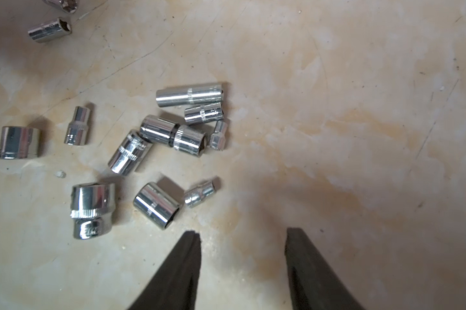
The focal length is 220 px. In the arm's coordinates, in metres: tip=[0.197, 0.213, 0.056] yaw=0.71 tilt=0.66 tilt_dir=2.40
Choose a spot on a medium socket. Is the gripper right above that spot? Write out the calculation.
Medium socket: at (153, 202)
Going straight down, the gripper lands at: (248, 220)
Gap right in the image: about -0.060 m
Gap up in the image: about 0.011 m
Image right, in the arm's axes = (cos(yaw), sin(yaw)) = (cos(0.71), sin(0.71)) = (0.758, 0.652)
Image up, in the arm's axes = (-sin(yaw), cos(yaw)) = (-0.652, 0.758)
Move = gap right * image right + gap up * image up = -0.060 * (0.758, 0.652) + 0.011 * (-0.652, 0.758) = (-0.053, -0.031) m
Target = tip + move = (0.197, 0.213) + (-0.053, -0.031) = (0.144, 0.182) m
Distance to move = sqrt((-0.053)^2 + (-0.031)^2) = 0.061 m
Lined up (within 0.02 m)? 0.061 >= 0.02, so no
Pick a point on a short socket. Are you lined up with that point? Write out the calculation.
Short socket: at (18, 146)
Going straight down, the gripper lands at: (248, 220)
Gap right in the image: about -0.156 m
Gap up in the image: about 0.043 m
Image right, in the arm's axes = (cos(yaw), sin(yaw)) = (cos(0.71), sin(0.71)) = (0.758, 0.652)
Image up, in the arm's axes = (-sin(yaw), cos(yaw)) = (-0.652, 0.758)
Move = gap right * image right + gap up * image up = -0.156 * (0.758, 0.652) + 0.043 * (-0.652, 0.758) = (-0.146, -0.069) m
Target = tip + move = (0.197, 0.213) + (-0.146, -0.069) = (0.051, 0.144) m
Distance to move = sqrt((-0.146)^2 + (-0.069)^2) = 0.161 m
Lined up (within 0.02 m)? 0.161 >= 0.02, so no
